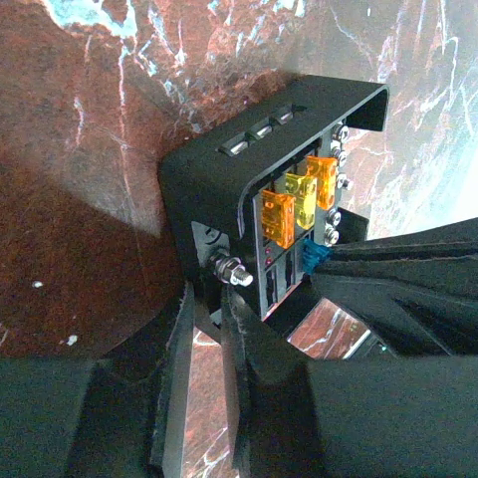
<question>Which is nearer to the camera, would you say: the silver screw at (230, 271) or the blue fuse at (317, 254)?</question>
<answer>Of the silver screw at (230, 271) and the blue fuse at (317, 254), nearest the camera position is the silver screw.</answer>
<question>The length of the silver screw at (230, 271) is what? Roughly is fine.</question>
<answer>End to end, the silver screw at (230, 271) spans about 15mm.</answer>
